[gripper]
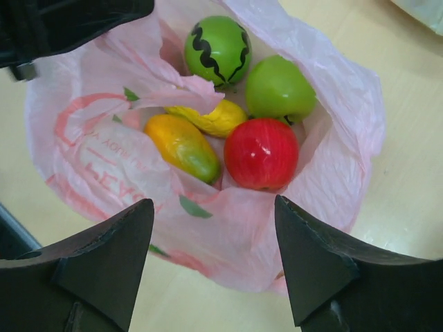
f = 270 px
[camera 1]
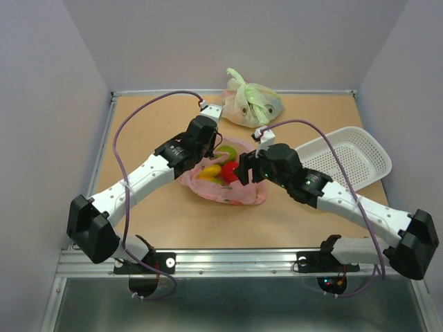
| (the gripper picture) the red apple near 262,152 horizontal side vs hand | Right. |
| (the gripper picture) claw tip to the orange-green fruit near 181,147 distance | 5.9 inches. |
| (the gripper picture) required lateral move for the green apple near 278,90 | Right. |
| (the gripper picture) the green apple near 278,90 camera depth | 11.3 inches. |
